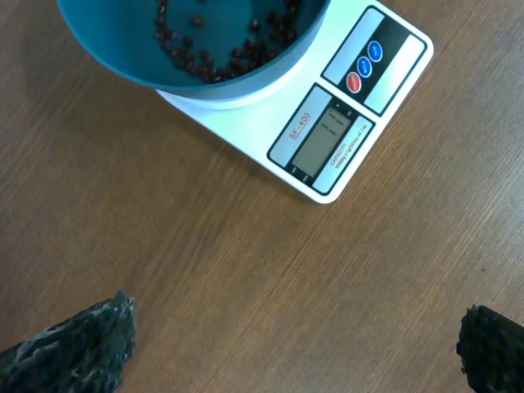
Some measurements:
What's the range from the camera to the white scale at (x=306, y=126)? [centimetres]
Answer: About 26.8 centimetres from the camera.
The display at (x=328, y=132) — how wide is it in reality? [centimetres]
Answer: About 2.0 centimetres.
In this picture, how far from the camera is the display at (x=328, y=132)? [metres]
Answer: Somewhere near 0.269 metres.
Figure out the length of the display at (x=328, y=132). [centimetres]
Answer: 5.1 centimetres end to end.
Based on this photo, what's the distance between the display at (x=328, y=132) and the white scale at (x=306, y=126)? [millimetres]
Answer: 17 millimetres or so.
